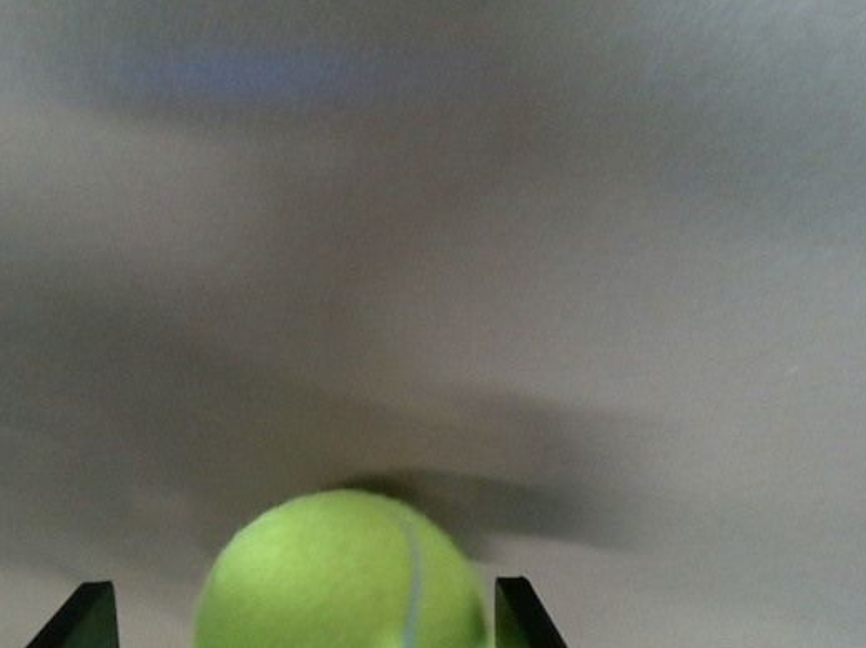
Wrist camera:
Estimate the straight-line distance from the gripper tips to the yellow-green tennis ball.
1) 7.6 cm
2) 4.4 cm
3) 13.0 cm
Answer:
2
